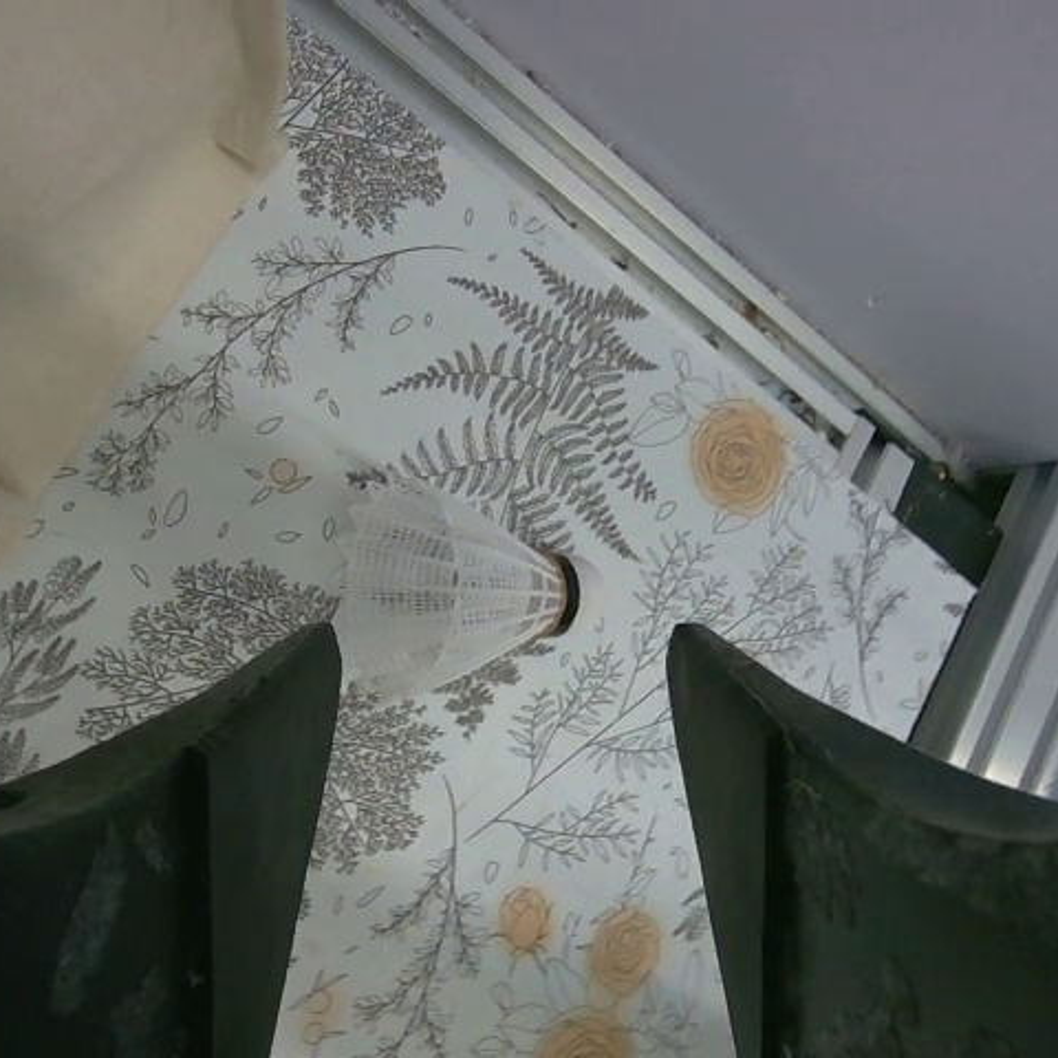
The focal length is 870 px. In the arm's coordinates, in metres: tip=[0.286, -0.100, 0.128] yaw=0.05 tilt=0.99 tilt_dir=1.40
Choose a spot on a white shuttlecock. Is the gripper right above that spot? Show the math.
White shuttlecock: at (446, 594)
Going straight down, the gripper lands at: (377, 633)
Offset right in the picture ≈ 0.008 m
Offset up in the picture ≈ 0.011 m
Picture right, in the arm's axes = (cos(yaw), sin(yaw)) = (cos(0.05), sin(0.05)) = (0.999, 0.050)
Picture up, in the arm's axes = (-sin(yaw), cos(yaw)) = (-0.050, 0.999)
Move = offset right × picture right + offset up × picture up = 0.008 × (0.999, 0.050) + 0.011 × (-0.050, 0.999) = (0.007, 0.011) m
New position = tip + move = (0.286, -0.100) + (0.007, 0.011) = (0.293, -0.089) m
Length of the move = √(0.007² + 0.011²) = 0.013 m
Lined up (within 0.02 m)? 0.013 < 0.02, so yes
